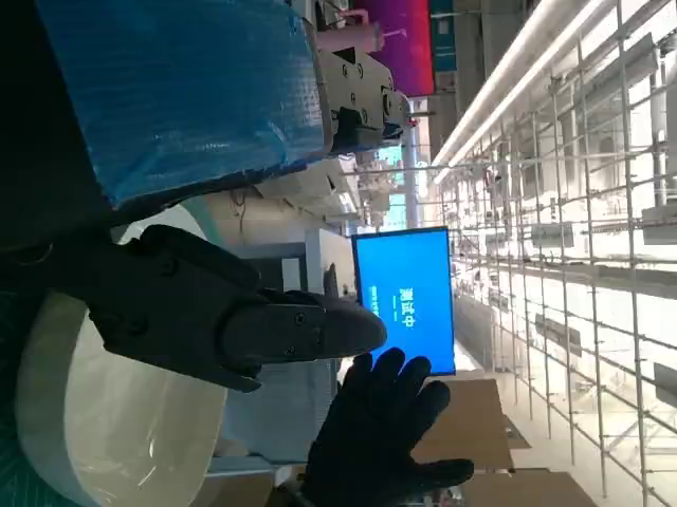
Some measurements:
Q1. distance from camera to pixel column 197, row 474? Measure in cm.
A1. Roughly 37.8 cm from the viewpoint.

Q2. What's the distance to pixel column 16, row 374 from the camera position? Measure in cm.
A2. Estimated at 22.8 cm.

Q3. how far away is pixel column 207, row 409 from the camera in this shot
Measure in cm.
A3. Estimated at 41.5 cm.

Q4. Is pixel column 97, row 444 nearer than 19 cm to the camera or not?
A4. no

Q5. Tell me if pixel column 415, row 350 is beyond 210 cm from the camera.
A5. no

